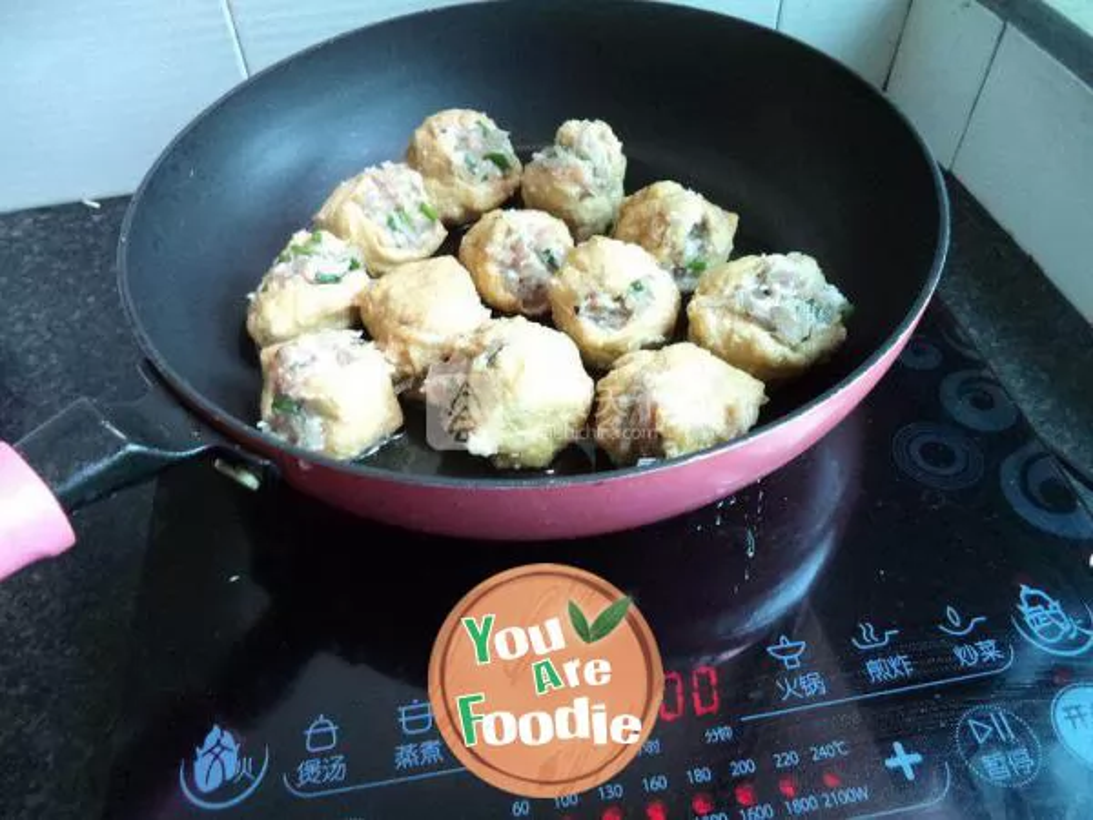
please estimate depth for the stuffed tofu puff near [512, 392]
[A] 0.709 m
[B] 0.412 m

B

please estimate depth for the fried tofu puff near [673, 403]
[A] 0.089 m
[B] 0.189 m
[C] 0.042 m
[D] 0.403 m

D

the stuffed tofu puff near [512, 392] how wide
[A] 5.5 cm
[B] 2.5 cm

A

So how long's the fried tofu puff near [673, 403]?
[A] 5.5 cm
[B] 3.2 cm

A

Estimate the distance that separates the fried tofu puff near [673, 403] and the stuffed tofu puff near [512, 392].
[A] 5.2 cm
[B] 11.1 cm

A

